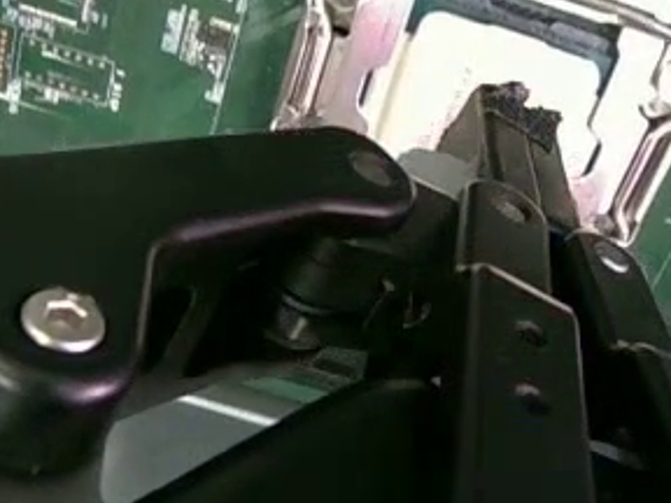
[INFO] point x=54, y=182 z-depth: 8.8cm
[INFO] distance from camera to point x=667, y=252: 20.6cm
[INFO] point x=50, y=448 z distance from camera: 7.3cm
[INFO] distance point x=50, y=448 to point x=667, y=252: 16.6cm
